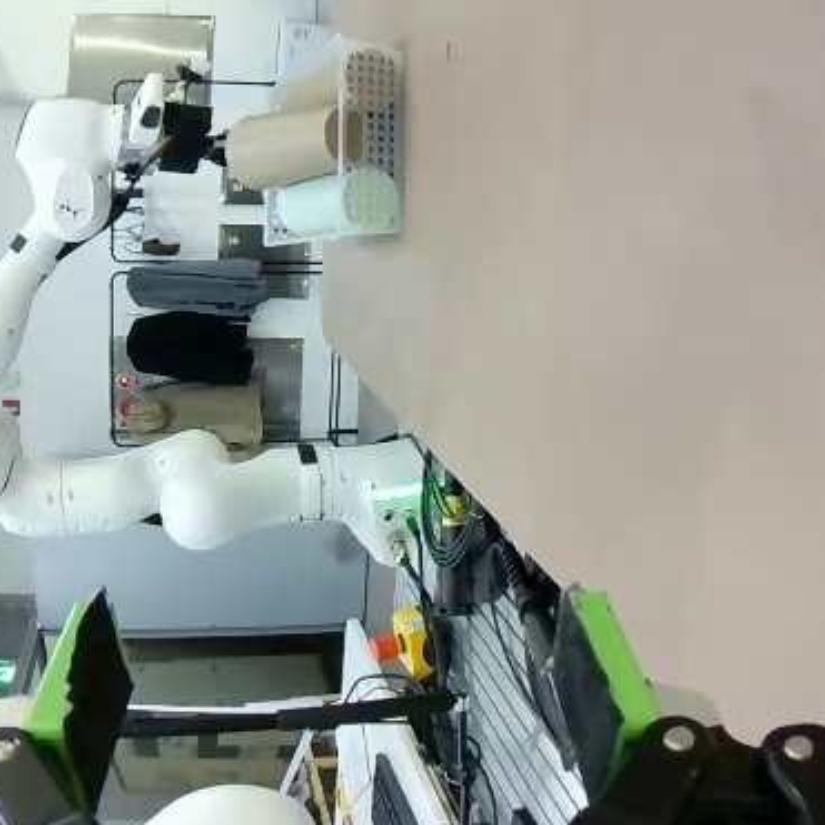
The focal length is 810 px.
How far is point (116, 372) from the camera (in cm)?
420.2
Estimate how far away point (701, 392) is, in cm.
33.4
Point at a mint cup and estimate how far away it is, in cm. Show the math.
Position in the image: (334, 203)
Endpoints: (336, 173), (339, 233)
Size in the image = sqrt((339 - 336)^2 + (233 - 173)^2) = 60 px
Real size: about 6.1 cm
Distance = focal length * real size / size in the image = 810 * 6.1 / 60 = 82.3 cm
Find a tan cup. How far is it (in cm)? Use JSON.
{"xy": [281, 141], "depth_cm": 83.2}
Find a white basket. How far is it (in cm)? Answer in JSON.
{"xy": [368, 114], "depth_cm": 79.9}
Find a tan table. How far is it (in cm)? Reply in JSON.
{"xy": [723, 247], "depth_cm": 31.6}
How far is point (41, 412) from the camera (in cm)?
418.9
